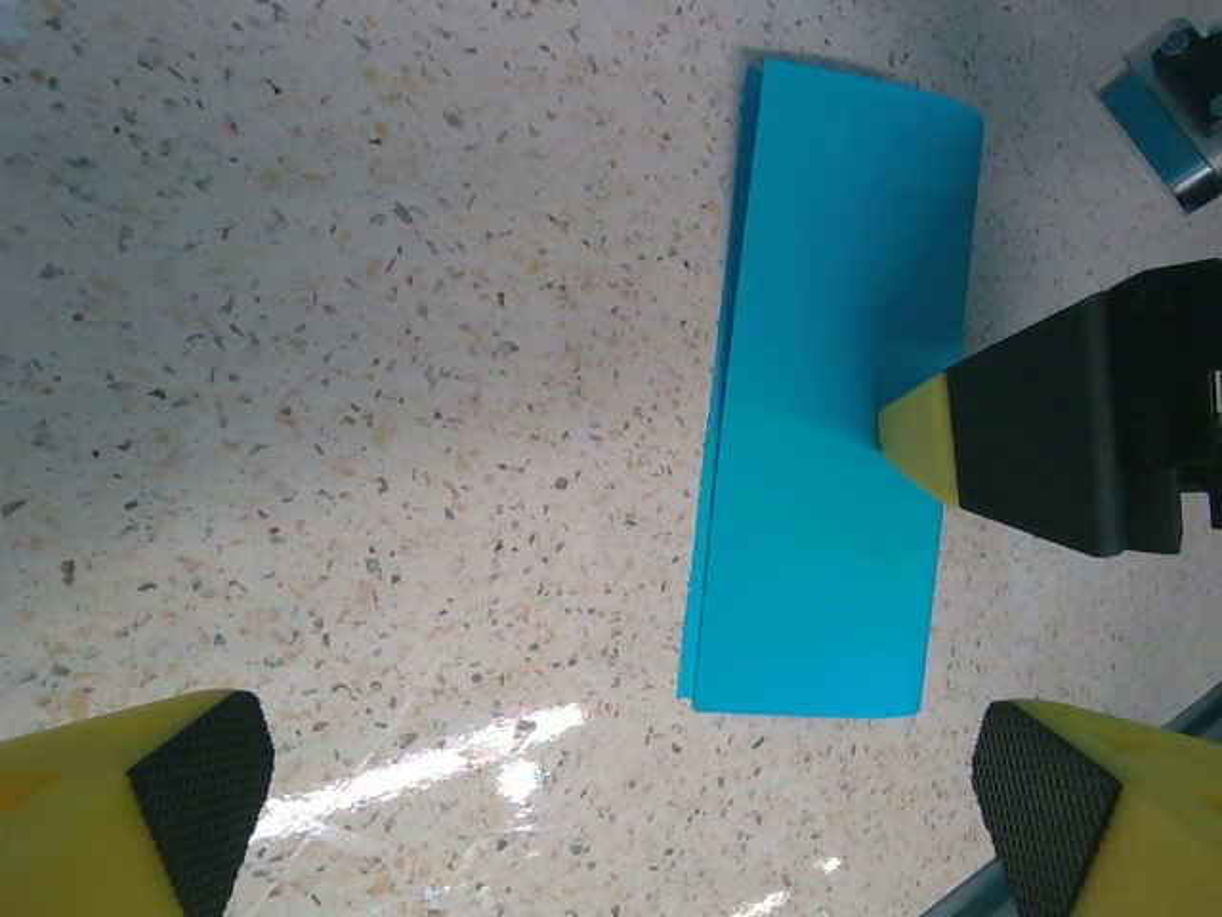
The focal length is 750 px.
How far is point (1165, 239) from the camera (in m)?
0.399
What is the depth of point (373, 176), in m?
0.162
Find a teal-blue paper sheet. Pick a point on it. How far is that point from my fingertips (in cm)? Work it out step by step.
Where the fingertips would meet: pixel (621, 730), depth ≈ 9.3 cm
Teal-blue paper sheet: pixel (860, 170), depth ≈ 22.8 cm
Ahead = object depth - fingertip depth = 22.8 - 9.3 = 13.5 cm
Right of the fingertips ≈ 7.6 cm
Down from the fingertips ≈ -12.3 cm
Straight-line distance = √(ahead² + right² + down²) = √(13.5² + 7.6² + (-12.3)²) = 19.8 cm
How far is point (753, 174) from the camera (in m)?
0.219
